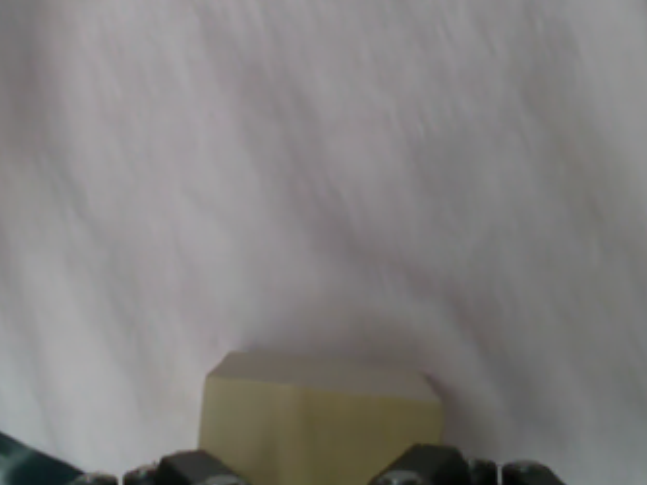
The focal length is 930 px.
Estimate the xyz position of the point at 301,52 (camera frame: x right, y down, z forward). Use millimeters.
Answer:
(-7, -59, 288)

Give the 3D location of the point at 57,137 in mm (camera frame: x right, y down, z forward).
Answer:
(-83, -33, 291)

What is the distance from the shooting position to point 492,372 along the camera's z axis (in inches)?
11.36

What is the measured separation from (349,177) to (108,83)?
8.0 centimetres

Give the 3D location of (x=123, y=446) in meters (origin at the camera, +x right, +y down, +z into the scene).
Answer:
(-0.062, 0.063, 0.293)

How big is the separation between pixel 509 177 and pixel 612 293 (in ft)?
0.155

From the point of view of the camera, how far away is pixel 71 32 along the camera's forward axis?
0.289 metres

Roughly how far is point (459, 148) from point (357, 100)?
0.114ft

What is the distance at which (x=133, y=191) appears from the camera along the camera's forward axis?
29.1cm

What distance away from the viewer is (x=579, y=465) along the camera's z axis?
0.947 feet

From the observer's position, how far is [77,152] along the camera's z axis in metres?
0.291

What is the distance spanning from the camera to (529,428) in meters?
0.289

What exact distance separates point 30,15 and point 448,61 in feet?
0.429

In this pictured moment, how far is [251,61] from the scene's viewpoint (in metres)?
0.289

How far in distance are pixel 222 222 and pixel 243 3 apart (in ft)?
0.225

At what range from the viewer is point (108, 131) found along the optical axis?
29.1 centimetres

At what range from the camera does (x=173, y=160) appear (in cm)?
29.0

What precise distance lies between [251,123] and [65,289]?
0.078 m
